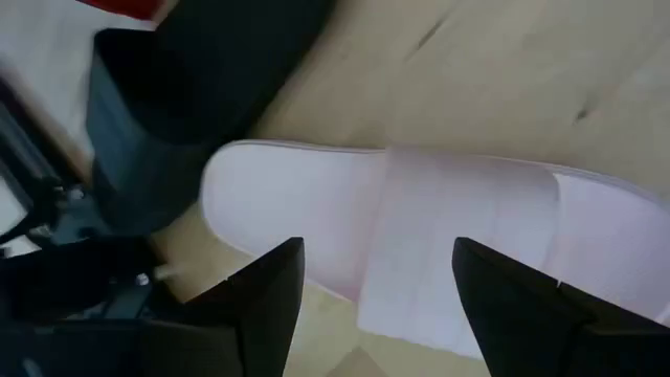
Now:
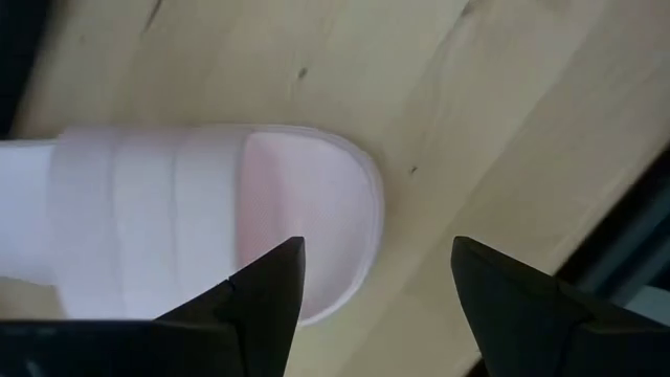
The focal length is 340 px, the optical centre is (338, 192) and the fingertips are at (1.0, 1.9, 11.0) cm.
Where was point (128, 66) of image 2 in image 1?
[387, 86]
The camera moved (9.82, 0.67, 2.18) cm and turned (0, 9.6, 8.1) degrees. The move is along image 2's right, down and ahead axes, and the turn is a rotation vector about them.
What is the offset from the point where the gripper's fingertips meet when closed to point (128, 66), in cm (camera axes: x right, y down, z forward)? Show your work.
Match in image 1: (387, 86)
Lens distortion: small
Corrected for the turn = (387, 86) rotated by (0, -9.6, -8.1) degrees = (315, 85)
Shift in x = 315 - 128 = 187 px
Pixels from centre = 315 - 338 = -23 px
Depth = (focal length * move right - pixels from centre * move ahead) / shift = (340 * 9.82 - (-23) * 2.18) / 187 = (3338.8 - (-50.14)) / 187 = 3388.94 / 187 = 18.1 cm
Right of the camera ≈ -11.3 cm
Down from the camera ≈ -6.8 cm
Offset = (right, down, depth) - fingertips = (-11.3, -6.8, 18.1) - (1.0, 1.9, 11.0) = (-12.3, -8.7, 7.1) cm
Is that point where the fingertips would close? no
